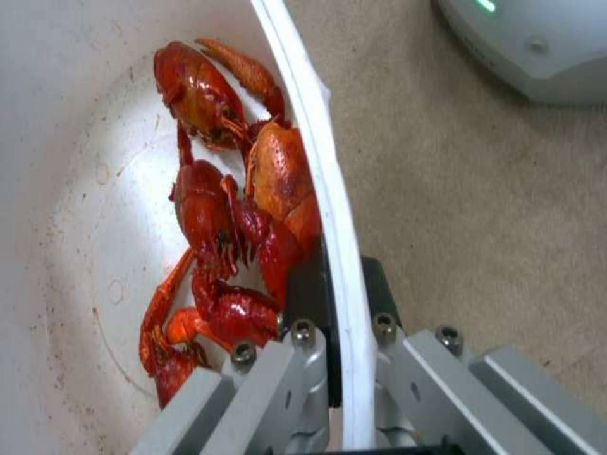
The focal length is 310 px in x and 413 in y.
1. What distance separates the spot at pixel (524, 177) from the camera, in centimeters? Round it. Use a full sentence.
The spot at pixel (524, 177) is at a depth of 60 centimeters.
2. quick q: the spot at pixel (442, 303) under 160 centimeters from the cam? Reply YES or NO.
YES.
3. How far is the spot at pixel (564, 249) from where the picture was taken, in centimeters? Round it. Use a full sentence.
In this image, the depth of the spot at pixel (564, 249) is roughly 57 centimeters.
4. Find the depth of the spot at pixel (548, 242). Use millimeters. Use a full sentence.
The distance between the lens and the spot at pixel (548, 242) is 585 millimeters.
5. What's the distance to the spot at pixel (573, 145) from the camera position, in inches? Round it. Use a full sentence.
Along the camera's viewing axis, the spot at pixel (573, 145) is 23 inches out.
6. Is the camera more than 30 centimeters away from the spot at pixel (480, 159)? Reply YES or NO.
YES.
